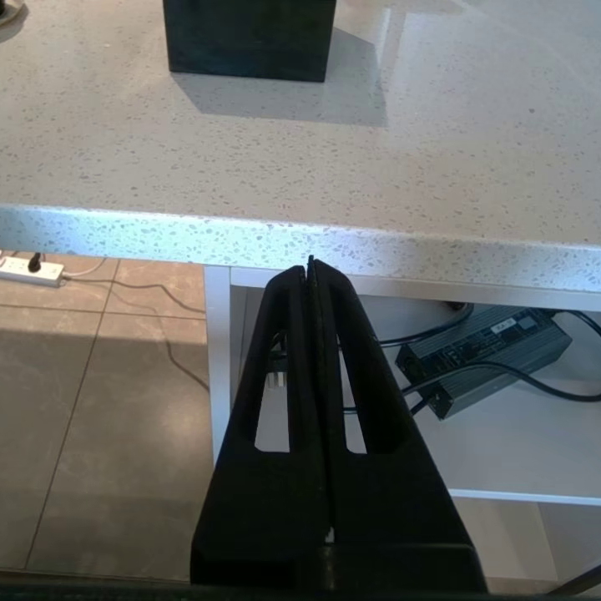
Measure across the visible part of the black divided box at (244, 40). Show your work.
Real size ≈ 12.0 cm
Opposite edges: (167, 40), (330, 40)
Size in the image = 330 − 167 = 163 px
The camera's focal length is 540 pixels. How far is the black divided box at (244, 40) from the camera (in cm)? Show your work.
Depth = focal length × real size ÷ size in the image = 540 × 12.0 ÷ 163 = 39.8 cm
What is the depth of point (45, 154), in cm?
33.1
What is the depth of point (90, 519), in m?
1.068
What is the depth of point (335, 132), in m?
0.357
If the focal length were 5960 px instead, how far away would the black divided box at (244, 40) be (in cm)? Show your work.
Depth = focal length × real size ÷ size in the image = 5960 × 12.0 ÷ 163 = 438.8 cm
